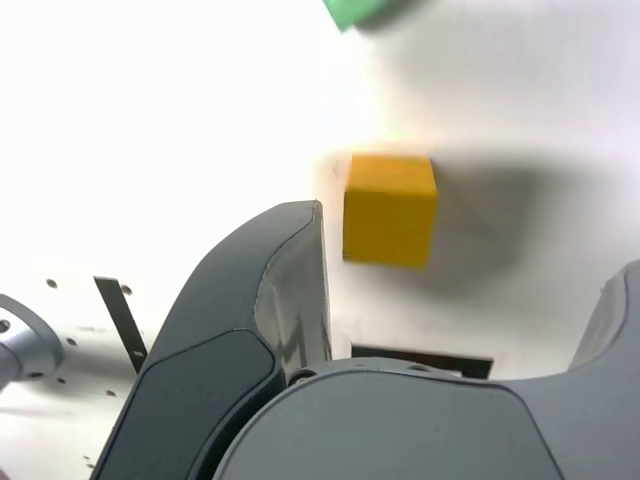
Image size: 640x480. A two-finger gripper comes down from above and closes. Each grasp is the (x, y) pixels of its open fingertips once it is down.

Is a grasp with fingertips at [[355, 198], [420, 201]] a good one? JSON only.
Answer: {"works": false, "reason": "too_narrow"}

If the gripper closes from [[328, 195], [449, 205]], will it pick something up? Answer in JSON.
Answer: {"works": true}

